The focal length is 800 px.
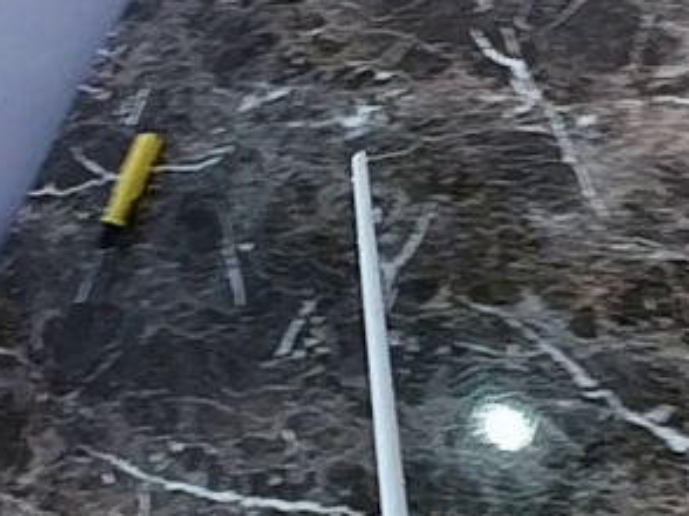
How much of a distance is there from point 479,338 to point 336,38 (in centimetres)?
27.1

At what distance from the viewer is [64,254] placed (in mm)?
680

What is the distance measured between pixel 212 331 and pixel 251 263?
5.2 cm

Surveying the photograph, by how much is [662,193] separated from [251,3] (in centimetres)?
41.1

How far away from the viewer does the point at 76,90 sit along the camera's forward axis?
2.684 feet

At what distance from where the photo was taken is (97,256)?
25.36 inches

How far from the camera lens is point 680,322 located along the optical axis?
34.6cm

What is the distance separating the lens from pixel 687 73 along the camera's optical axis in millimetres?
394

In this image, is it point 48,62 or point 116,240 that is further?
point 48,62

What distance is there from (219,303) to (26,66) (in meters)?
0.417

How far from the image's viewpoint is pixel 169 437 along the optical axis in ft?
1.677

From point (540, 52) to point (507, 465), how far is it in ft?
0.792

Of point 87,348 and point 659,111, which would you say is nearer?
point 659,111

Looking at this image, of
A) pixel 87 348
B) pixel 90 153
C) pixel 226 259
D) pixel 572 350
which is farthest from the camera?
pixel 90 153

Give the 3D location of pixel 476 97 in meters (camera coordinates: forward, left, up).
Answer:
(0.472, -0.078, 0.097)

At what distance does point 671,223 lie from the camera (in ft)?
1.209

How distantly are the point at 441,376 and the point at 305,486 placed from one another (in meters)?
0.100

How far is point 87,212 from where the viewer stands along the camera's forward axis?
26.82 inches

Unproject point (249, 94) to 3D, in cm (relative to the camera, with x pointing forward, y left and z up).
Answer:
(60.5, 7.3, 12.4)

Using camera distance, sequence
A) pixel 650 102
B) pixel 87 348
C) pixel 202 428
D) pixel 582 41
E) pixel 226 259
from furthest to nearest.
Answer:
pixel 87 348, pixel 226 259, pixel 202 428, pixel 582 41, pixel 650 102

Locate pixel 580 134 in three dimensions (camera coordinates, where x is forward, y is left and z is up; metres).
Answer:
(0.420, -0.126, 0.068)

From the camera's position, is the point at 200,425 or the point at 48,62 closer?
the point at 200,425

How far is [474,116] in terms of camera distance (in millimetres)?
467
